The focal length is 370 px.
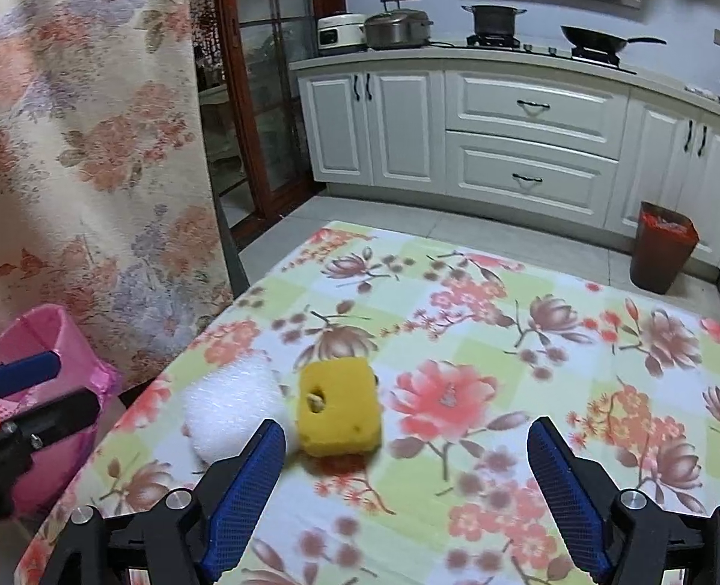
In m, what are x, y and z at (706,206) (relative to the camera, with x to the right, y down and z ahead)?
(1.341, -0.397, 0.957)

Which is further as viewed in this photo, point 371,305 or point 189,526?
point 371,305

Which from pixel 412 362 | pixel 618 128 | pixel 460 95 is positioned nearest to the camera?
pixel 412 362

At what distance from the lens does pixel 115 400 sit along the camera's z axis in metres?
0.335

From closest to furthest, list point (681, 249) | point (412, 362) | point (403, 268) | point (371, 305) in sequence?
point (412, 362), point (371, 305), point (403, 268), point (681, 249)

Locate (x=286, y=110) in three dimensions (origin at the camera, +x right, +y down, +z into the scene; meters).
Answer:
(-0.448, -1.054, 1.939)

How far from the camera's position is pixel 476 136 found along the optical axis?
139.9cm

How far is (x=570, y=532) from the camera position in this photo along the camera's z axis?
66 millimetres

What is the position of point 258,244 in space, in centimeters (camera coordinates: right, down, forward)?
(-49.9, -24.0, 176.9)

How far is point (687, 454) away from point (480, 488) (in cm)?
16.6

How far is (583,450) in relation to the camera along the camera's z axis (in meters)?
0.200

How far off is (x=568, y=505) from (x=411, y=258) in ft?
1.121

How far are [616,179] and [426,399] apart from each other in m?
1.416

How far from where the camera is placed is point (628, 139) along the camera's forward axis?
3.416 feet

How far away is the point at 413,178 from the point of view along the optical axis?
1.688 meters

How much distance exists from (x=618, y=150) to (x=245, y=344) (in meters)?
1.450

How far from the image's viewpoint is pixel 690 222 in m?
1.000

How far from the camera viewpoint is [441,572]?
16.0 cm

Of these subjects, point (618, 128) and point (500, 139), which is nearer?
point (618, 128)

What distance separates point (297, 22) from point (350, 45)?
49.0 cm

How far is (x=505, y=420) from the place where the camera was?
233 mm

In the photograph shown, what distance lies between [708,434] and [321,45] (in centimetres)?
202.9

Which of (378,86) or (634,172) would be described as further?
(378,86)
